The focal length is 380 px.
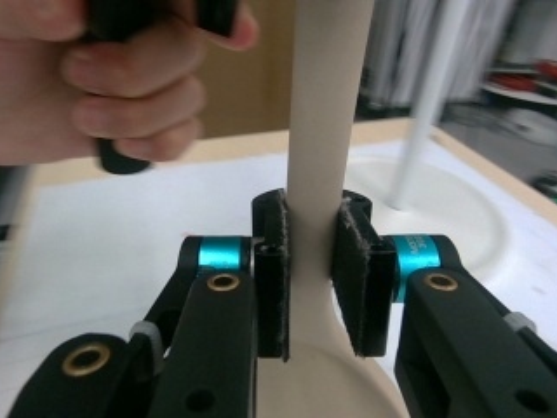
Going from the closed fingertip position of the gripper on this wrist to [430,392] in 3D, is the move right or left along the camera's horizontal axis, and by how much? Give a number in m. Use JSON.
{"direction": "right", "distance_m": 0.020}

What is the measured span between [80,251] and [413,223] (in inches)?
12.03

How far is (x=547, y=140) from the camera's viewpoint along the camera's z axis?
2127 millimetres

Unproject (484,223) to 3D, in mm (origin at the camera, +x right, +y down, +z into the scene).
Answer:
(199, 14, 368)

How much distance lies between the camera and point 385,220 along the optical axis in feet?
1.200

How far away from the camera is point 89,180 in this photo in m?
0.420

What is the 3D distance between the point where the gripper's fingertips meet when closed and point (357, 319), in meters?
0.036

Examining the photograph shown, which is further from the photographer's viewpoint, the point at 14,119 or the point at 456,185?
the point at 456,185

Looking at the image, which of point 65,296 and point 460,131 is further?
point 460,131

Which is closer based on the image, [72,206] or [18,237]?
[18,237]

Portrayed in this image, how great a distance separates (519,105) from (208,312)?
9.681ft

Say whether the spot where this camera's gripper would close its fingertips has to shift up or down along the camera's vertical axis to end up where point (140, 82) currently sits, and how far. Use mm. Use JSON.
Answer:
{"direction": "up", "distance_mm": 48}

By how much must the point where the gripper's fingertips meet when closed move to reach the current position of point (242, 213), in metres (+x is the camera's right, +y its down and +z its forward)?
(-0.042, -0.002, 0.271)

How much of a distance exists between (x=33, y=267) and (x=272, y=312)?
308 mm

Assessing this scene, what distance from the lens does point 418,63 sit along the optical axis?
137.4 cm

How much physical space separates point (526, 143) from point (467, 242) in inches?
85.18

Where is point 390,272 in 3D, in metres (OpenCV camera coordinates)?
(0.023, 0.013, 0.078)

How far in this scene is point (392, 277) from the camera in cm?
7.9

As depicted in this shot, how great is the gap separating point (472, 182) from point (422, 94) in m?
0.181

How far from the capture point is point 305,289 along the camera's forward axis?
0.110 m

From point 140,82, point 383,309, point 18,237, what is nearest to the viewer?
point 383,309

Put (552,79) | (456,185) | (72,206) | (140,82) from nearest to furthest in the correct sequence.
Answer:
1. (140,82)
2. (72,206)
3. (456,185)
4. (552,79)

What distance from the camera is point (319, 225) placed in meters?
0.098

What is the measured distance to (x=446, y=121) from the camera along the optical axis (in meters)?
2.318

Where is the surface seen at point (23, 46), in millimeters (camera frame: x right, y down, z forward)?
(-86, -55, 125)

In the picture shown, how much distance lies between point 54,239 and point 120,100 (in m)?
0.266

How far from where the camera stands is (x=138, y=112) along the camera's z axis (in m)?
0.130
